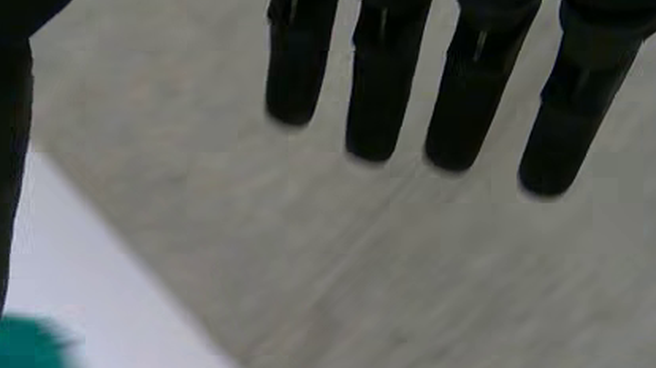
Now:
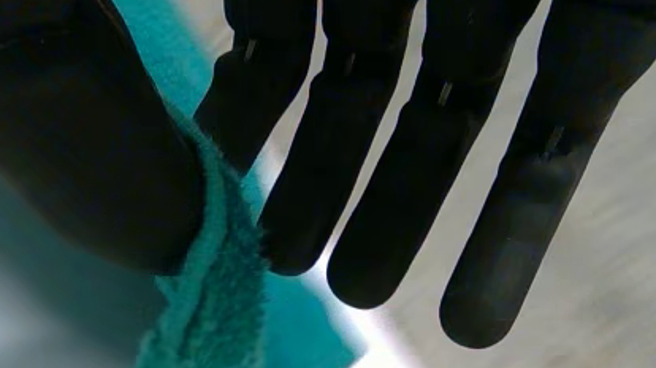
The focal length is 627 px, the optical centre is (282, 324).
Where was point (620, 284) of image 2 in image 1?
out of view
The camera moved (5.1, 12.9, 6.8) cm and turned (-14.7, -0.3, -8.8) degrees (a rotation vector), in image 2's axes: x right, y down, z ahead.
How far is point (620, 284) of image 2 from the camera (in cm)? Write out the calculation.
In image 1: out of view, so can't triangulate
Depth ~ 47.8 cm
